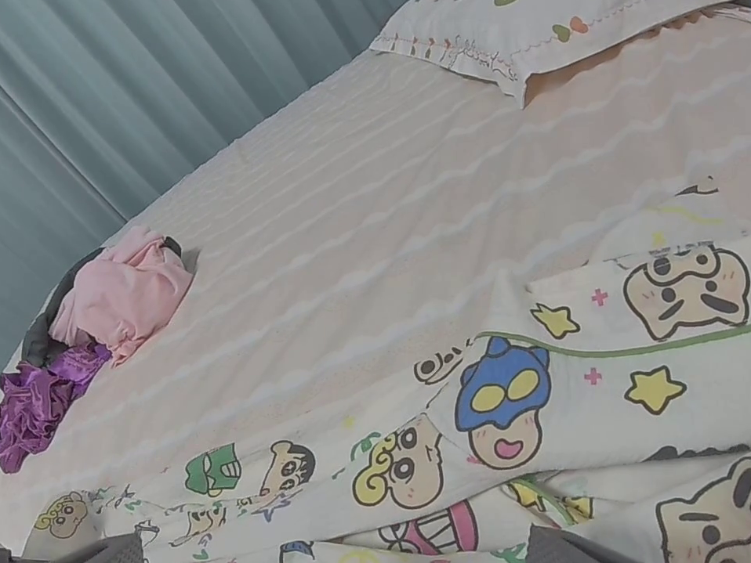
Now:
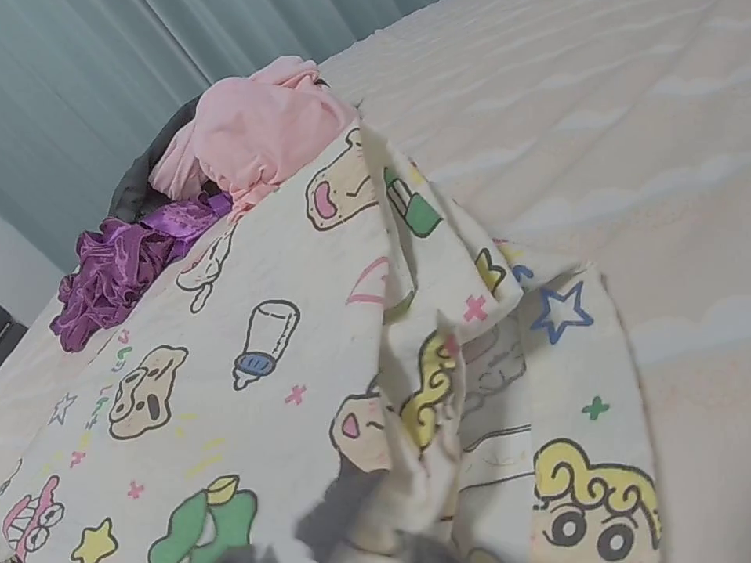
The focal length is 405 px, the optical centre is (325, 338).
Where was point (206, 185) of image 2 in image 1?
[91, 338]
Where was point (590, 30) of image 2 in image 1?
[340, 192]
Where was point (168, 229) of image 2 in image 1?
[68, 374]
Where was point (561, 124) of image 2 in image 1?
[281, 311]
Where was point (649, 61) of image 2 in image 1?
[351, 239]
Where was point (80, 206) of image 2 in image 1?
out of view
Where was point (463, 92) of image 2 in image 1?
[251, 261]
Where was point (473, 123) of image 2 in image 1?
[244, 300]
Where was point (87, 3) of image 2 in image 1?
out of view
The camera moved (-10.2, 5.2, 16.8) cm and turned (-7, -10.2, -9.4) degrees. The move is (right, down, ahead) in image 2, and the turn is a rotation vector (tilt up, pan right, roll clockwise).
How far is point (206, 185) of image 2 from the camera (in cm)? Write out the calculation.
Match in image 1: (91, 338)
Lens distortion: too large to triangulate
Estimated depth ≈ 45.5 cm
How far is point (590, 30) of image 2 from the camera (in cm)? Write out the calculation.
Match in image 1: (340, 192)
Lens distortion: too large to triangulate
Estimated depth ≈ 25.9 cm
